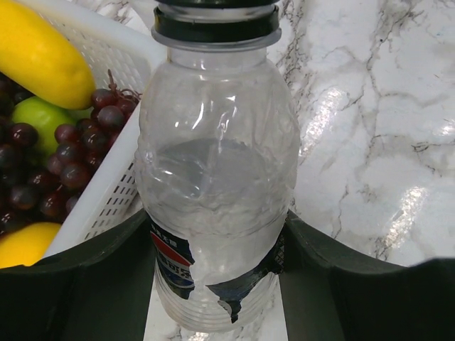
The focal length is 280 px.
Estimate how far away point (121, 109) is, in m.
0.233
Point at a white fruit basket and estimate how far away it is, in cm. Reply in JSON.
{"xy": [109, 45], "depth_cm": 21.1}
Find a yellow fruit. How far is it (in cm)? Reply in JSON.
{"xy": [38, 58], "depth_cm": 21.4}
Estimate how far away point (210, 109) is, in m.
0.069
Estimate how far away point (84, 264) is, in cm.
7.2
